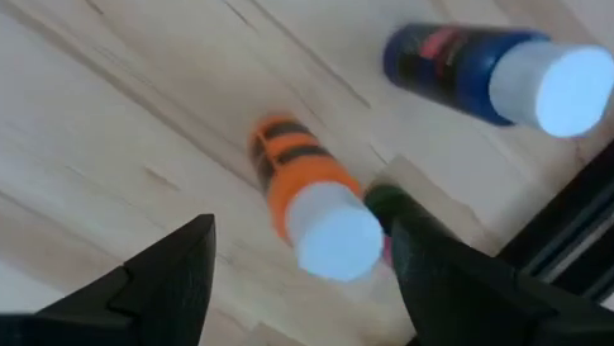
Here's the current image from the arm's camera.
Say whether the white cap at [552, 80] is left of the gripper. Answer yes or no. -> No.
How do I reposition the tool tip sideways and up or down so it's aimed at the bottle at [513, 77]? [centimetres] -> 6.5 to the right, 3.6 up
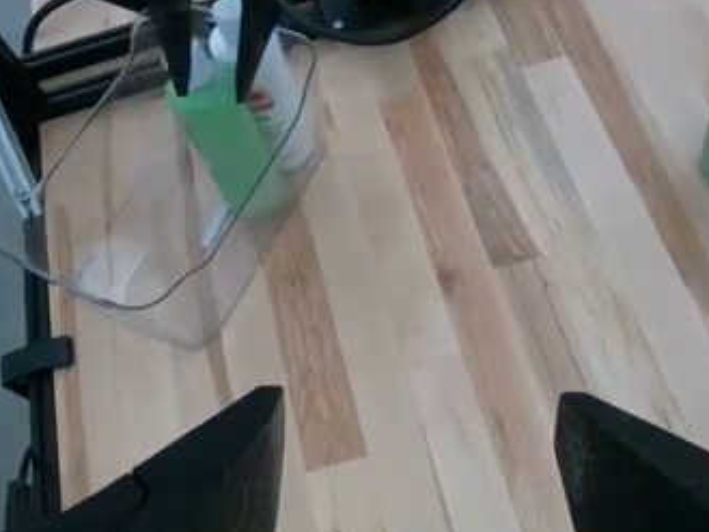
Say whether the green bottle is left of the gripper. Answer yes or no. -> Yes.
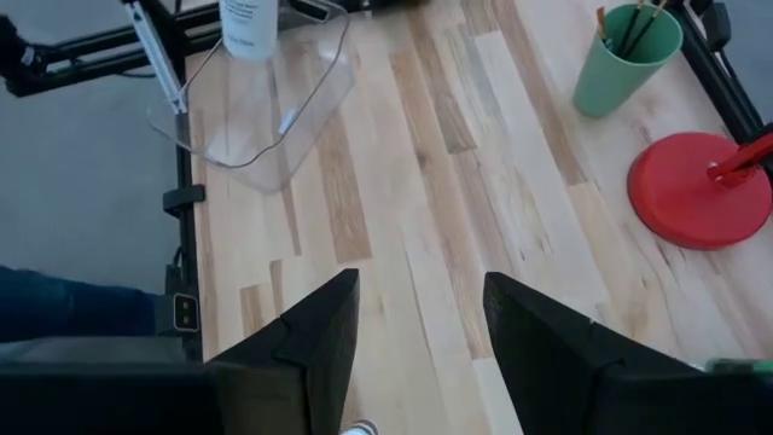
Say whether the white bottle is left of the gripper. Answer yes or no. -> Yes.
